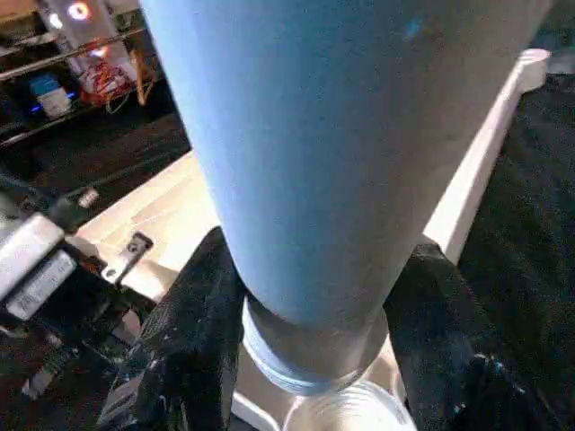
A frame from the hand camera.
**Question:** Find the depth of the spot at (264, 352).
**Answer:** 10.6 cm

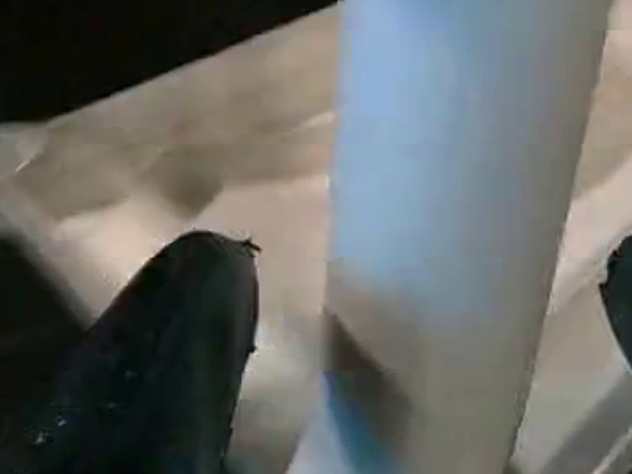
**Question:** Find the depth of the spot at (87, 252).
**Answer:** 30.6 cm

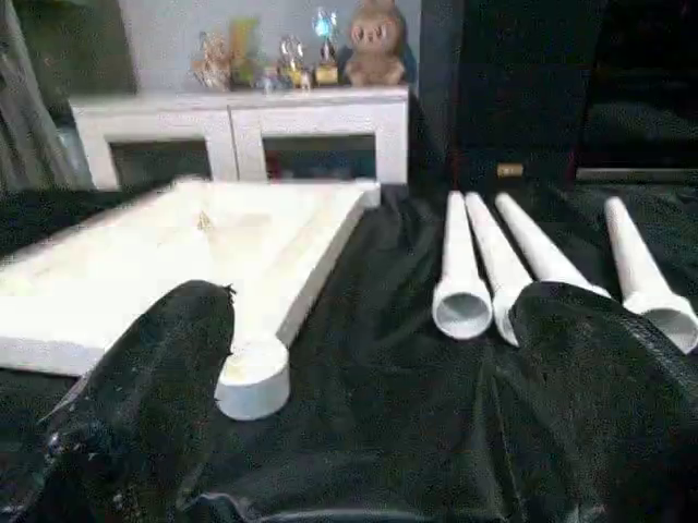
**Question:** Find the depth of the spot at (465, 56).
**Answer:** 89.4 cm

